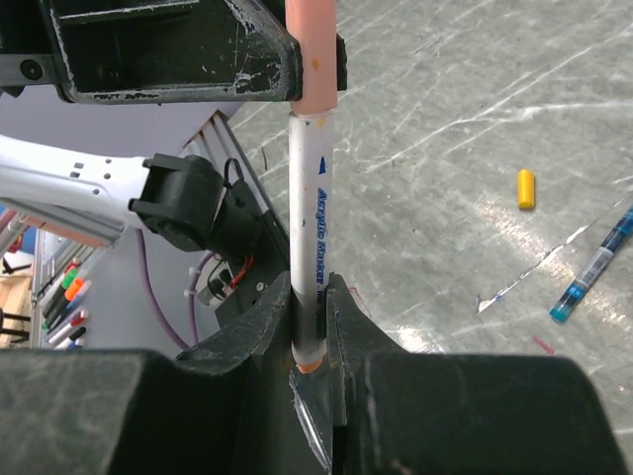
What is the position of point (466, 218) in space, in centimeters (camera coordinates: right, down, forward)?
(12.7, -1.5, 34.7)

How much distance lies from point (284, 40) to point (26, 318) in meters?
2.015

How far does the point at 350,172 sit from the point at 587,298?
0.263 m

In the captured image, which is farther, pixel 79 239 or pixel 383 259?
pixel 79 239

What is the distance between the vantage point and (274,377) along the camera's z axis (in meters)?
0.086

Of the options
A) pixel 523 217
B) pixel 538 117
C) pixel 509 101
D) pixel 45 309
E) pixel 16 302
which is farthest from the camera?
pixel 16 302

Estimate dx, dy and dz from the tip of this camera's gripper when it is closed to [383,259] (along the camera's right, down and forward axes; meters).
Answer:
(0.063, 0.005, 0.230)

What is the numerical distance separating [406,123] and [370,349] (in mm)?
388

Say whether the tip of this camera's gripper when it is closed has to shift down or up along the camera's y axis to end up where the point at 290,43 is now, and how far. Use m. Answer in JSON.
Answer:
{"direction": "up", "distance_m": 0.063}

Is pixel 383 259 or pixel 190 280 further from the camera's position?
pixel 190 280

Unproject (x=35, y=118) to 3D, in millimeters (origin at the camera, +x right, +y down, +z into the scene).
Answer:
(-425, -172, 566)

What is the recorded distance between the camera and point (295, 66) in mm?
92

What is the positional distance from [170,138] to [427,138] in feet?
1.539

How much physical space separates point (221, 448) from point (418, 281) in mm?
310

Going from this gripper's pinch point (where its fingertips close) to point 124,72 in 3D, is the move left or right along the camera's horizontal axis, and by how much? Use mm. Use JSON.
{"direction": "left", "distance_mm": 59}

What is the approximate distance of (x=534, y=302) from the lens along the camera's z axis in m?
0.290

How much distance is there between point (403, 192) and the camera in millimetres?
396

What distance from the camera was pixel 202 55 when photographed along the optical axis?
10.5 centimetres

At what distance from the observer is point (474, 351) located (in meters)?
0.301

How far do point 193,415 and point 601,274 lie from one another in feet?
1.019

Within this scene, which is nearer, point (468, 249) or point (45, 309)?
point (468, 249)

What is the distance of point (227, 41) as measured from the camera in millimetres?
98

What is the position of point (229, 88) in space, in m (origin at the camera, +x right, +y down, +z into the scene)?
(-0.025, -0.039, 0.102)

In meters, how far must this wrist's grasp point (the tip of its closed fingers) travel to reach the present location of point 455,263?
0.222

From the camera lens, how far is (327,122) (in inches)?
4.01

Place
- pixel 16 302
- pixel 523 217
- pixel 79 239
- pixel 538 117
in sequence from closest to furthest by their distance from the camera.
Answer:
pixel 523 217 < pixel 538 117 < pixel 79 239 < pixel 16 302

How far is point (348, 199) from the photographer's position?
43.4 cm
